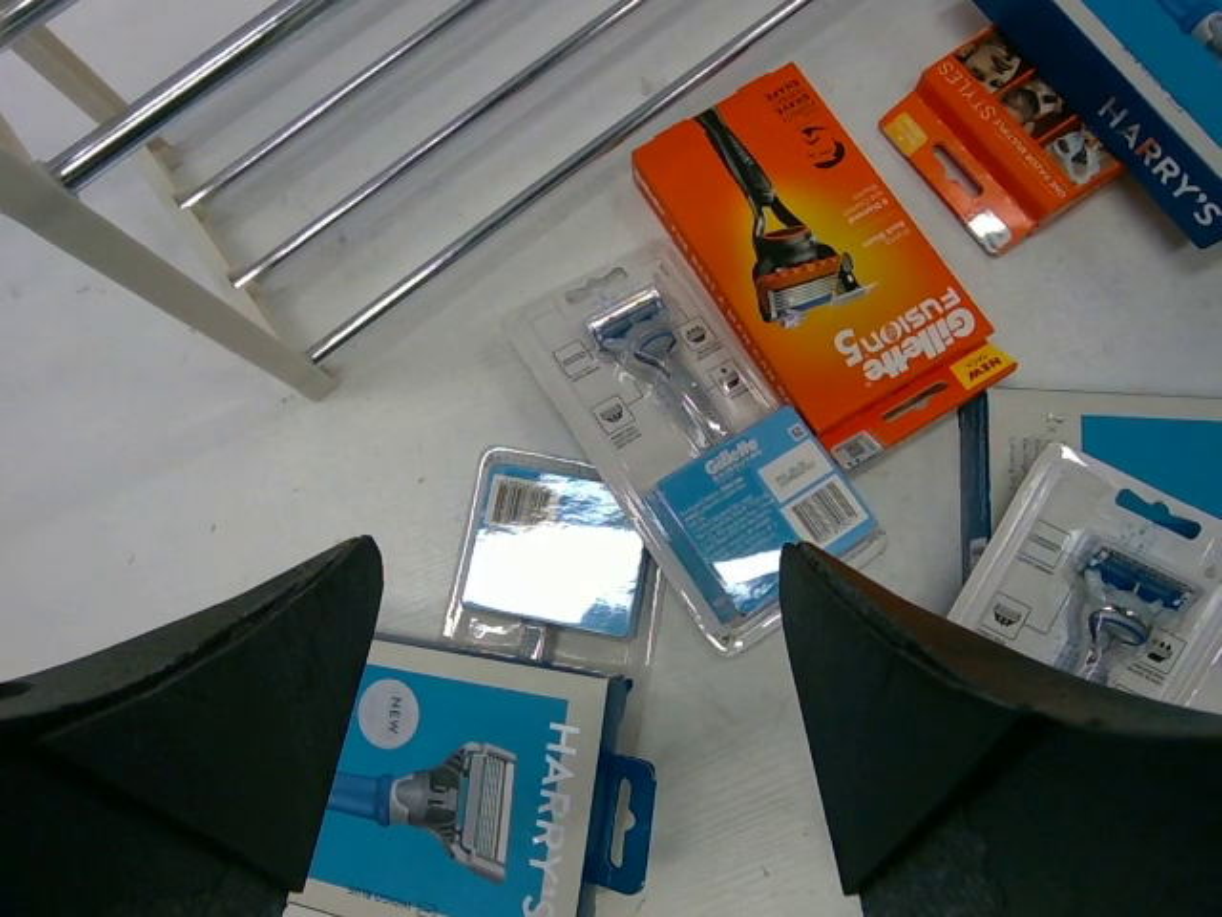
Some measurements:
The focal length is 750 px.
<question>A vertical partition drawn in the image halfway between the blister pack near <718, 472> and the blue boxed pack near <1135, 65> splits the picture in two. Which part holds the blister pack near <718, 472>: left or right?</question>
<answer>Left.</answer>
<question>After rotating the image 180 degrees, does the blue boxed pack near <1135, 65> appear to the left of the blister pack near <718, 472>?</question>
<answer>Yes.</answer>
